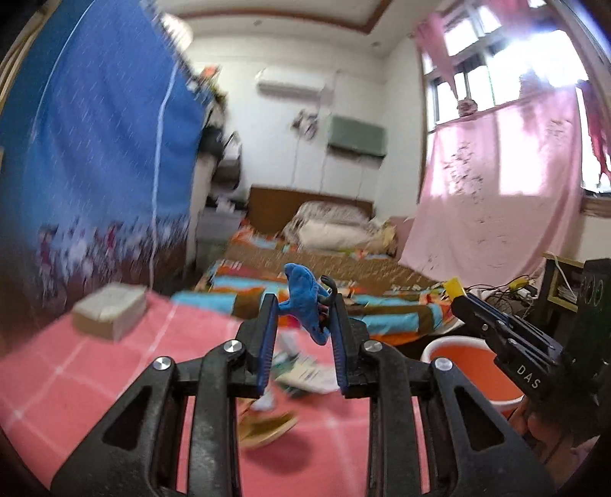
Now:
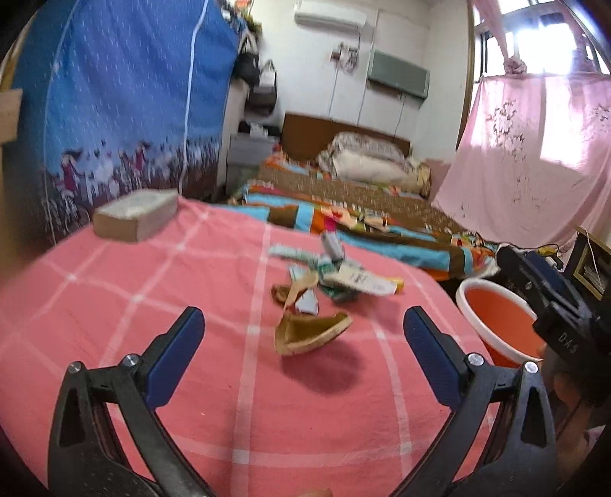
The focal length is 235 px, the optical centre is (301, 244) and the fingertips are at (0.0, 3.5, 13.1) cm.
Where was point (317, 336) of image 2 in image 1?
[269, 435]
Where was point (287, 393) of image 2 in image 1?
[250, 476]
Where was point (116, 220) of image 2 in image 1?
[92, 322]
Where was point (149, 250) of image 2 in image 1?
[124, 351]
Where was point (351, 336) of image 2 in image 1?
[303, 427]
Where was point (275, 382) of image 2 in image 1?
[240, 468]
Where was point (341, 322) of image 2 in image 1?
[289, 421]
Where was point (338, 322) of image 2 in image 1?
[287, 421]
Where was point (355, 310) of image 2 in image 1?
[307, 402]
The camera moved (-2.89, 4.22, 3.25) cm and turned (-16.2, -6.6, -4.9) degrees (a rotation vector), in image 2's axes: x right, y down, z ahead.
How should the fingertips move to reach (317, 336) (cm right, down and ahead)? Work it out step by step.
Match in image 1: (269, 435)
Lens distortion: too large to triangulate
Estimated depth ≈ 13.6 cm
Right of the camera ≈ 1.0 cm
Down from the camera ≈ 5.7 cm
Offset = (right, down, depth) - fingertips = (1.0, 5.7, 13.6) - (0.0, 3.5, 13.1) = (1.0, 2.2, 0.5) cm
Between the fingers? no
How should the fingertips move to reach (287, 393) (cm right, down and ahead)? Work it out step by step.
Match in image 1: (250, 476)
Lens distortion: too large to triangulate
Estimated depth ≈ 12.8 cm
Right of the camera ≈ -0.9 cm
Down from the camera ≈ 9.6 cm
Offset = (right, down, depth) - fingertips = (-0.9, 9.6, 12.8) - (0.0, 3.5, 13.1) = (-0.9, 6.1, -0.3) cm
Between the fingers? no
